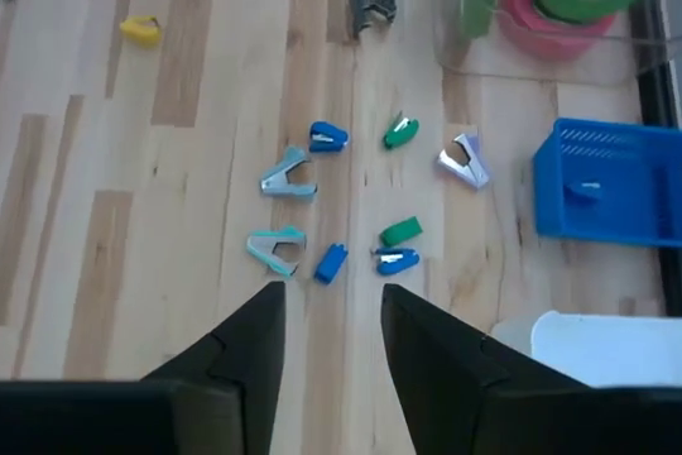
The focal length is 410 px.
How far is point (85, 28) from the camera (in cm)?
44.6
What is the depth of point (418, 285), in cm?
40.4
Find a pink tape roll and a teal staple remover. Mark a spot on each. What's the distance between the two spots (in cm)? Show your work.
Pink tape roll: pixel (527, 25), depth ~ 44.8 cm
Teal staple remover: pixel (263, 239), depth ~ 39.6 cm
Difference across the image ~ 37.0 cm
Depth difference = 44.8 - 39.6 = 5.2 cm
Total distance = sqrt(difference across the image**2 + depth difference**2) = sqrt(37.0**2 + 5.2**2) = 37.4 cm
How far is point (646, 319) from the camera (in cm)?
35.1
